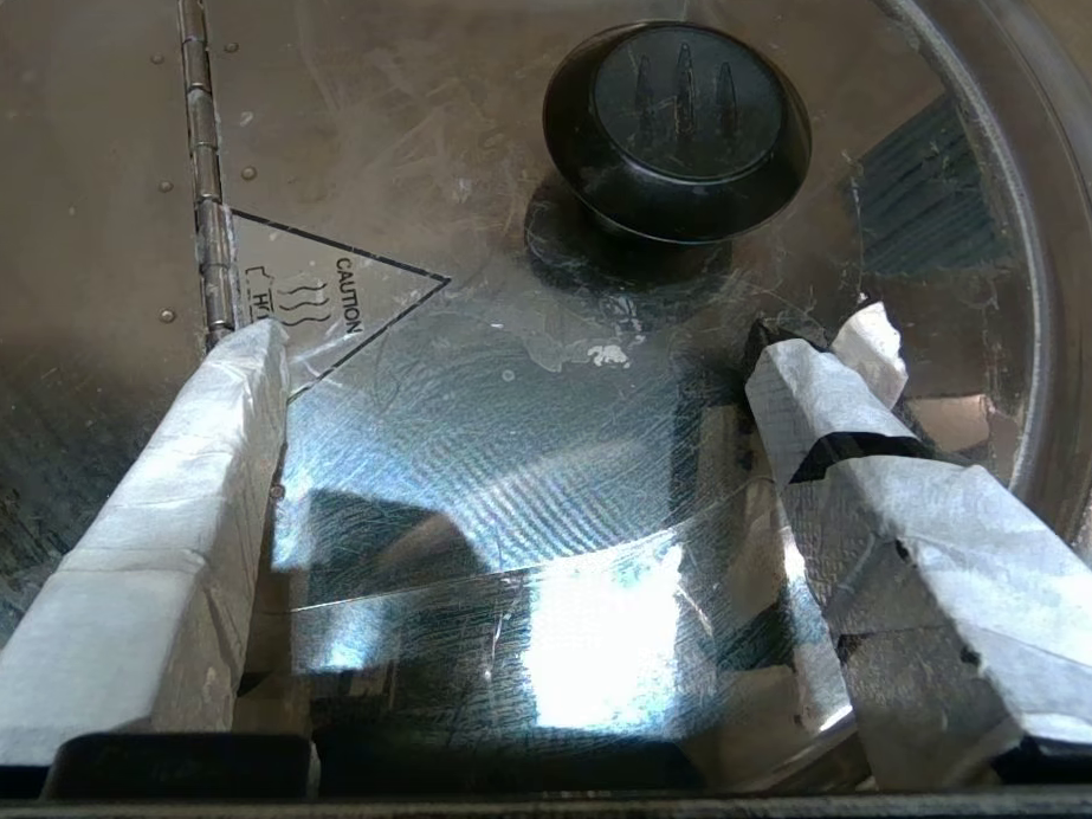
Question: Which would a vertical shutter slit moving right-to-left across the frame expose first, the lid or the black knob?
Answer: the black knob

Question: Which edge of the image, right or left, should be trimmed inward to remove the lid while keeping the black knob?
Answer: left

